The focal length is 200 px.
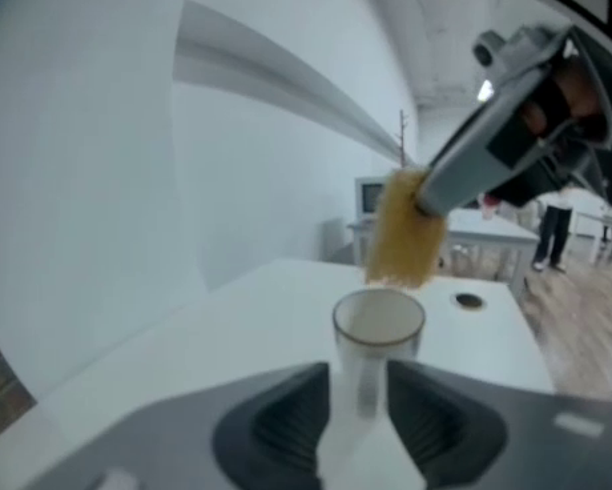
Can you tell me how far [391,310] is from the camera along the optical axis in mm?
167

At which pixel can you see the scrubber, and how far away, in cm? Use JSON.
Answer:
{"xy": [403, 231], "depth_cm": 11.5}

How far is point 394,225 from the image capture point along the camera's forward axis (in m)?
0.115

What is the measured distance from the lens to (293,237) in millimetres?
963

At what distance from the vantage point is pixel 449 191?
3.46 inches

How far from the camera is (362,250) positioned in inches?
42.97

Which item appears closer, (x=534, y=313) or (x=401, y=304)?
(x=401, y=304)

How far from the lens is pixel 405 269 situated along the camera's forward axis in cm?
12.3

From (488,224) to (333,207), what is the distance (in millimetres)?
957

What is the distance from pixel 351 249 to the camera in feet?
4.841

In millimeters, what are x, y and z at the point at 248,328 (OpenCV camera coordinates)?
(-93, 126, 299)

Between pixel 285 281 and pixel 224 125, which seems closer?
pixel 285 281

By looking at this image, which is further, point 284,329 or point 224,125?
point 224,125

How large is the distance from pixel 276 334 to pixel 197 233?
0.451 m

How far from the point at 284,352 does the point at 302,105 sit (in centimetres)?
107.1

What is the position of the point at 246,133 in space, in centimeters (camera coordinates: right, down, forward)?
(-22.3, -39.6, 69.4)

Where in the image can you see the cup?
(378, 321)

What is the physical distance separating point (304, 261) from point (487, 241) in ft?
2.740

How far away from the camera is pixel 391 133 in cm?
186.4
